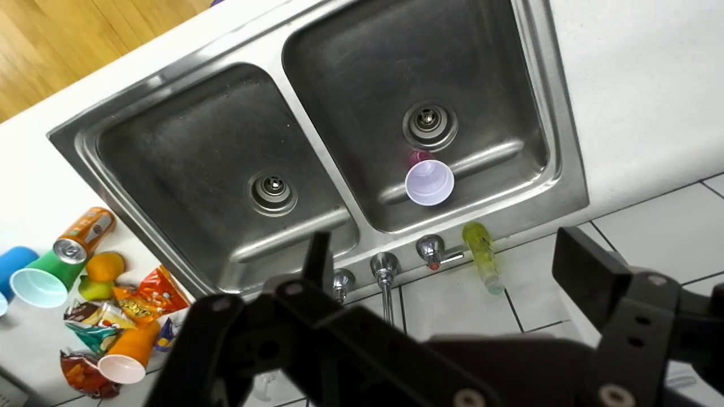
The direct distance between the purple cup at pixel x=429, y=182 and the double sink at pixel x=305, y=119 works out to 26.8cm.
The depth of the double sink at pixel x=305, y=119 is 68.7cm.
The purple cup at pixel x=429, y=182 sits 80.0cm from the camera.
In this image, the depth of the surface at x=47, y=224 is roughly 81.6cm.
